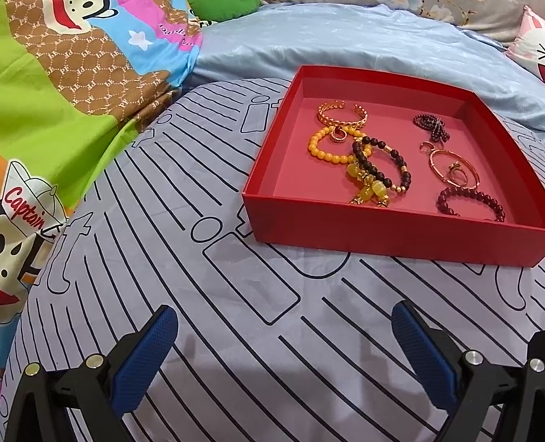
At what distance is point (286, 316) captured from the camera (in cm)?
15.4

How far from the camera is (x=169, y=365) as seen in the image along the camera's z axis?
0.457 feet

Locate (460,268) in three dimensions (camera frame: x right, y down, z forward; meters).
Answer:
(0.137, 0.034, 0.154)

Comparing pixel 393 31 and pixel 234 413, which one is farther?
pixel 393 31

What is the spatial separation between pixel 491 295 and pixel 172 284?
23.6cm

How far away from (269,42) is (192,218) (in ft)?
1.418

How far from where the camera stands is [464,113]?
26.9 centimetres

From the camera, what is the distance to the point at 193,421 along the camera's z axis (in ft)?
0.380

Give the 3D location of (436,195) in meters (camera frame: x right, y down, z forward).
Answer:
(0.145, -0.024, 0.199)

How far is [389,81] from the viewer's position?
10.85 inches

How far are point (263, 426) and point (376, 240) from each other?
0.434 ft

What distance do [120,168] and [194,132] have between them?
10.4 cm

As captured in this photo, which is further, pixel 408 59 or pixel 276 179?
pixel 408 59

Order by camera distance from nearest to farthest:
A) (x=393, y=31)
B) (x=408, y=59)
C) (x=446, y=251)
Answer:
1. (x=446, y=251)
2. (x=408, y=59)
3. (x=393, y=31)

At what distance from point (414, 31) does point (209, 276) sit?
0.916 m

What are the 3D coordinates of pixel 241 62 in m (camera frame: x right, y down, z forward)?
(-0.061, -0.303, 0.434)

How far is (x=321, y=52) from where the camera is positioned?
1.302 feet

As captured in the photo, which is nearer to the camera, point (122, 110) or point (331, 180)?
point (331, 180)

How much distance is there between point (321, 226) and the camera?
157 millimetres

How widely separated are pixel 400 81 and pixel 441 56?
1.011ft

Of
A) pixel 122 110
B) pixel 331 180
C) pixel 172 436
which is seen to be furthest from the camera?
pixel 122 110

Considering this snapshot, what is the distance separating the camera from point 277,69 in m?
0.432

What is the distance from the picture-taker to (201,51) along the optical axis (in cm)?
46.3
